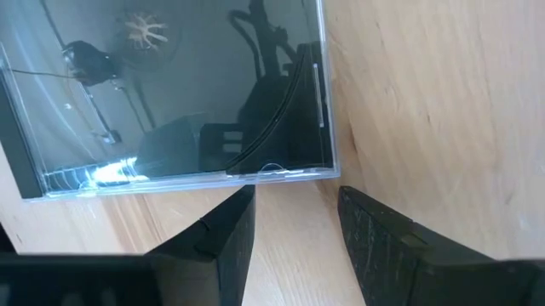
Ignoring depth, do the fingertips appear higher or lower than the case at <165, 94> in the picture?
Lower.
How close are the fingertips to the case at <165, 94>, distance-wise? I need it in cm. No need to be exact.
Approx. 7 centimetres.
